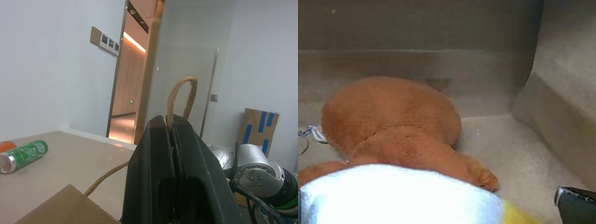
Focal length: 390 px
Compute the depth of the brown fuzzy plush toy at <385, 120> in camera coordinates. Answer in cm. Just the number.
16.2
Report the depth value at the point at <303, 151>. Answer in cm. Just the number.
17.8
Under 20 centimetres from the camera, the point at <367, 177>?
yes
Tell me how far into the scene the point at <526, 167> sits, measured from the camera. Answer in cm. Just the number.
19.0
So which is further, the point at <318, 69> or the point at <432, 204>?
point at <318, 69>
